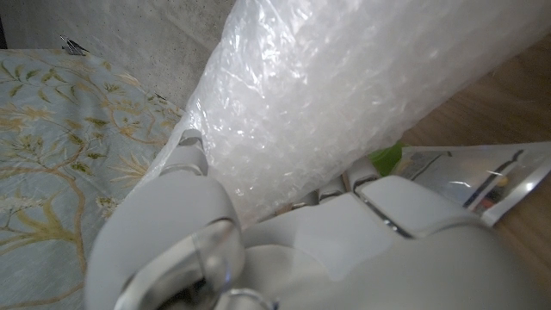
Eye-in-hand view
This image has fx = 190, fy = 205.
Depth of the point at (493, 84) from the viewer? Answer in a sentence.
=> The camera sees the point at (493, 84) at a depth of 194 mm.
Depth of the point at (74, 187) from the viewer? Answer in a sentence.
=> The camera sees the point at (74, 187) at a depth of 391 mm.
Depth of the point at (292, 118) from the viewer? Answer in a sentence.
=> The camera sees the point at (292, 118) at a depth of 80 mm.
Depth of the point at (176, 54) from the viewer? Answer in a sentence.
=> The camera sees the point at (176, 54) at a depth of 818 mm.
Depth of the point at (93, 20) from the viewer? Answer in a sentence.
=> The camera sees the point at (93, 20) at a depth of 846 mm.
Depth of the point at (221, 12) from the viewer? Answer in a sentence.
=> The camera sees the point at (221, 12) at a depth of 712 mm.
